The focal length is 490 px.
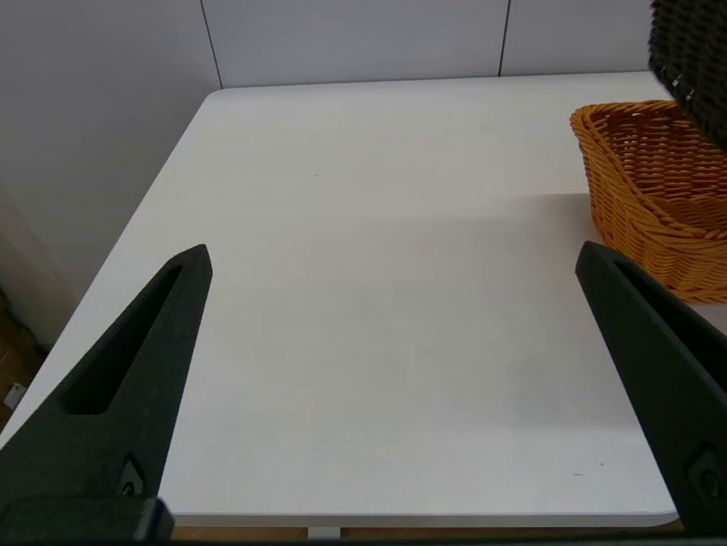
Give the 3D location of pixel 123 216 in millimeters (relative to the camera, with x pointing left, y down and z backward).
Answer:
(433, -102, -882)

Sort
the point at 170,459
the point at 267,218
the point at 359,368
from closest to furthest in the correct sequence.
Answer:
the point at 170,459, the point at 359,368, the point at 267,218

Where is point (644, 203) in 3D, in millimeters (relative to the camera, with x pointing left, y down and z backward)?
(-185, -46, -321)

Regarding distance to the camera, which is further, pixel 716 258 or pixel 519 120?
pixel 519 120

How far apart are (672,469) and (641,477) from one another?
23.0 centimetres

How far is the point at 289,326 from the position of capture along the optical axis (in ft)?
1.202

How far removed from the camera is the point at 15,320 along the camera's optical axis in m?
1.163

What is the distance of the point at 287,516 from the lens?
0.267 meters

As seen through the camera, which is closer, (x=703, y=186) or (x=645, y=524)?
(x=645, y=524)

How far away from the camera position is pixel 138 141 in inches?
30.35

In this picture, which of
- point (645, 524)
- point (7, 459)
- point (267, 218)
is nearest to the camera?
point (7, 459)

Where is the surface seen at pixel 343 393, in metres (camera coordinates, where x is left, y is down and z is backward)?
(0.013, 0.079, -0.322)

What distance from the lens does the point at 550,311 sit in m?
0.370

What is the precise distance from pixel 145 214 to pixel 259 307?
18.2cm

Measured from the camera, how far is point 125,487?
0.071m

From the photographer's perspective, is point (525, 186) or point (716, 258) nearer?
point (716, 258)

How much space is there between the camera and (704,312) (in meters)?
0.363

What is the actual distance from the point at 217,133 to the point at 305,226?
8.89 inches

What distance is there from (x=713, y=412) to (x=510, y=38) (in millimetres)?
682

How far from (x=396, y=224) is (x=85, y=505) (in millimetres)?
409

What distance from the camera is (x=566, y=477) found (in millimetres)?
276

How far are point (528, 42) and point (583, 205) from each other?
1.017 feet

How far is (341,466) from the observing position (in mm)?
285
